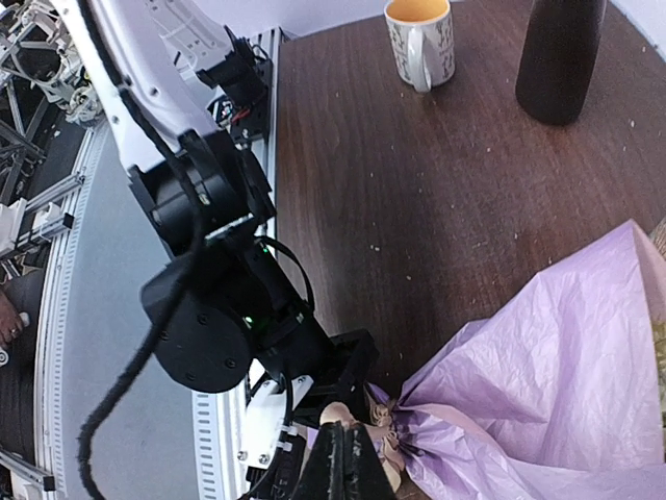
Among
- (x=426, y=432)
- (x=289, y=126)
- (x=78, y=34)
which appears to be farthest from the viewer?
(x=289, y=126)

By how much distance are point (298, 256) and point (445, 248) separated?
17.6 centimetres

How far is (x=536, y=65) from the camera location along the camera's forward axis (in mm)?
334

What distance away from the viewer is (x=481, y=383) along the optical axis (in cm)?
25.2

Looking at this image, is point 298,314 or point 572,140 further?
point 572,140

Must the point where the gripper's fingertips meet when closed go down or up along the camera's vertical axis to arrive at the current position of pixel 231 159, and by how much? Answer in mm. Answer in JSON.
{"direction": "up", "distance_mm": 113}

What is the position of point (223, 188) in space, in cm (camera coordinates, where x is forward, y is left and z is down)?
(21.1, 7.2, -3.7)

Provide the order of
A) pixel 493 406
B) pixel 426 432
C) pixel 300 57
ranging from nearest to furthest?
1. pixel 493 406
2. pixel 426 432
3. pixel 300 57

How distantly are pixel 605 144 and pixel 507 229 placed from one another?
0.667 ft

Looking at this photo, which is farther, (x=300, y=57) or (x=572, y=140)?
(x=300, y=57)

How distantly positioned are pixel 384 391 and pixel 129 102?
340 millimetres

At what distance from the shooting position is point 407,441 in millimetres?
280

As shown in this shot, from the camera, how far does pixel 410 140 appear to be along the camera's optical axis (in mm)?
446

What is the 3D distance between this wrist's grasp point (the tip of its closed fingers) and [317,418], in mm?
137

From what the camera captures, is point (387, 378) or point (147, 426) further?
point (147, 426)

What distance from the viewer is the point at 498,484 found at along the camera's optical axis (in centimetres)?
20.0

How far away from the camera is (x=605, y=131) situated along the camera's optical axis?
0.369 metres

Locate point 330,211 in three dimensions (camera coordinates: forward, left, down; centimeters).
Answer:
(44.0, 1.0, -4.5)

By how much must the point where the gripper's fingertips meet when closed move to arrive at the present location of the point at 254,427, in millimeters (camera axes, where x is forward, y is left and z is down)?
(133, 61, 74)

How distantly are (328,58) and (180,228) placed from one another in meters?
0.468

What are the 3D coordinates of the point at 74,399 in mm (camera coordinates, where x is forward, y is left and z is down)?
(452, 456, 262)

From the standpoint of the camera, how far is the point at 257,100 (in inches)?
21.15

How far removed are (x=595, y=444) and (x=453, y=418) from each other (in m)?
0.122

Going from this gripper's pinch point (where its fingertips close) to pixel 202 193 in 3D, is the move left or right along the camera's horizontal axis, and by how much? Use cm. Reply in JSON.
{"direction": "left", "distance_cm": 8.7}

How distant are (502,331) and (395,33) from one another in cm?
37.4

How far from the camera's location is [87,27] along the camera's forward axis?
15.8 centimetres

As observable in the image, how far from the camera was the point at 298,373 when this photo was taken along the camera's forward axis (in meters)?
0.245
